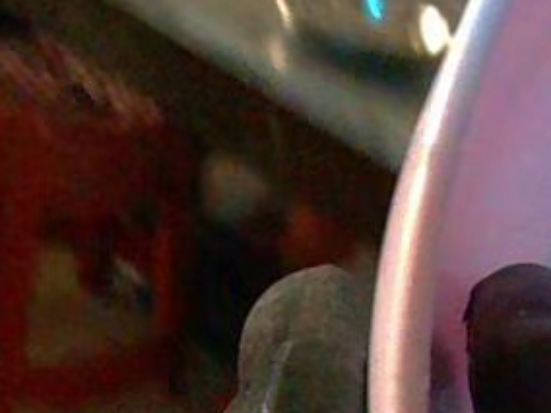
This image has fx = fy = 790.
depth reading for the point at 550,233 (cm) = 10.2
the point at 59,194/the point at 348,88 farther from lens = point at 59,194
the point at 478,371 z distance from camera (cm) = 7.1
